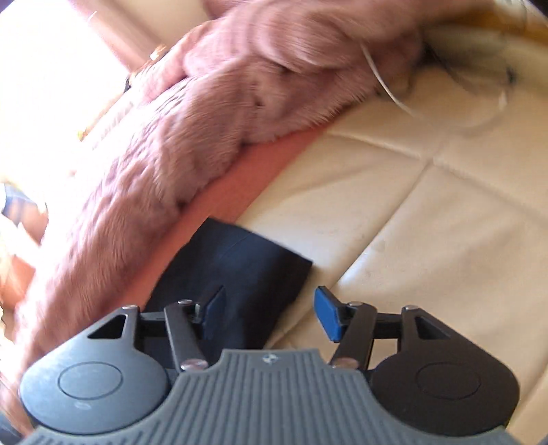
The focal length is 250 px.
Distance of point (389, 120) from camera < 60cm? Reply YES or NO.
YES.
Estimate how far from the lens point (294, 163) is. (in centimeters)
Approximately 29.2cm.
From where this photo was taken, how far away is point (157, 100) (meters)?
Somewhere near 1.035m.
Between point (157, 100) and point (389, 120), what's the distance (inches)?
Around 46.1in, point to point.
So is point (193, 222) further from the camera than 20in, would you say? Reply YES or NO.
NO.
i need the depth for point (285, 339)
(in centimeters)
Depth: 17.6cm.
